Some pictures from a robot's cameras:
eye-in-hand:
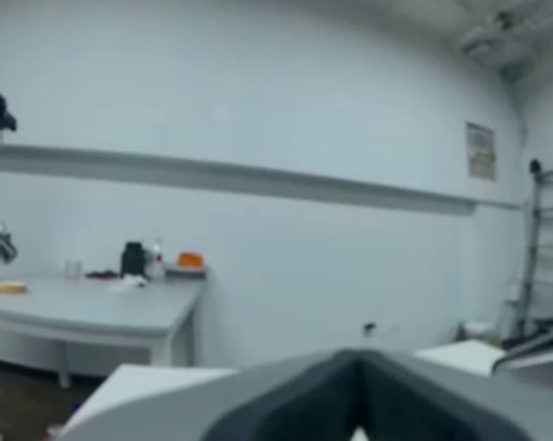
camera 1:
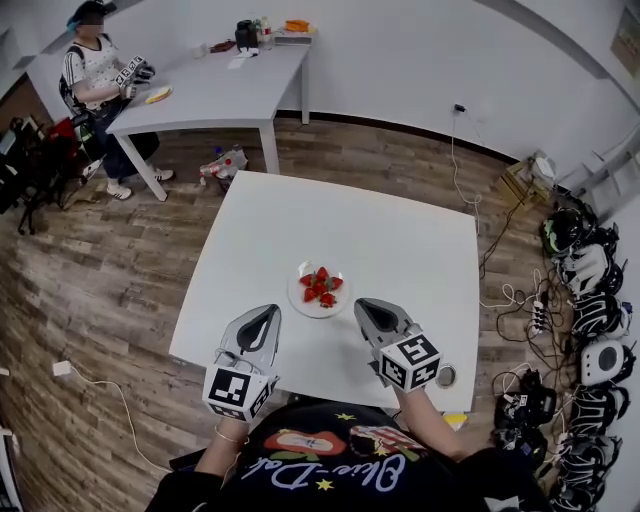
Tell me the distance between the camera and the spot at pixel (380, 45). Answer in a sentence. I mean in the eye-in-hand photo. The camera is separated from the spot at pixel (380, 45) by 1.99 metres.
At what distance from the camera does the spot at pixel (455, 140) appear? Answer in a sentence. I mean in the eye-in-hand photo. The distance from the camera to the spot at pixel (455, 140) is 2.07 metres.
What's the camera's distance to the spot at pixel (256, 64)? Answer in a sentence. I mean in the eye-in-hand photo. The z-distance from the camera to the spot at pixel (256, 64) is 1.84 metres.
